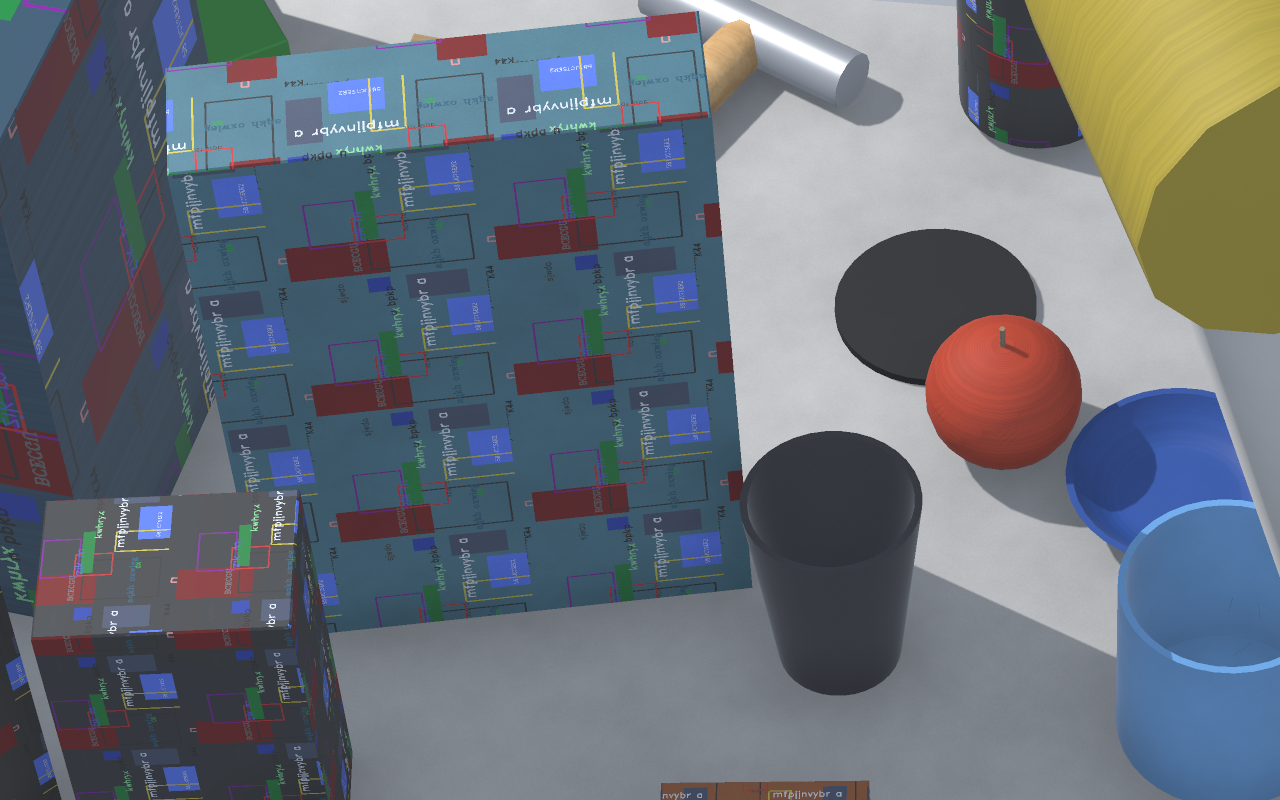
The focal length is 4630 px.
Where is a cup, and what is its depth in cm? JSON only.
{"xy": [834, 526], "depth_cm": 186.8}
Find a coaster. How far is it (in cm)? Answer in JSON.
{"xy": [925, 297], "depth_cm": 199.8}
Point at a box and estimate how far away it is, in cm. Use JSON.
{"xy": [189, 649], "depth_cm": 170.6}
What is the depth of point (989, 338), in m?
1.91
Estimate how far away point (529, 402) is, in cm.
180.7
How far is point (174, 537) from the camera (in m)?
1.73
